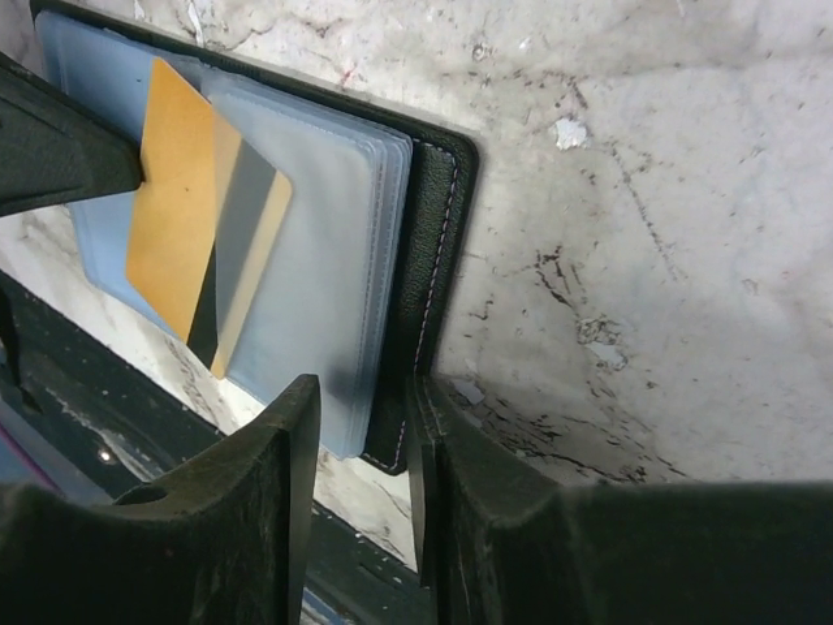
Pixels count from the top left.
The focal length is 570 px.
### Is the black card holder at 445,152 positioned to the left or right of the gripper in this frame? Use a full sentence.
Relative to my fingers, the black card holder at 445,152 is on my right.

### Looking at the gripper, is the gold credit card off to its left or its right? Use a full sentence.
In the photo, the gold credit card is found to the left of the gripper.

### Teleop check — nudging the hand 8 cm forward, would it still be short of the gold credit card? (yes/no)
No

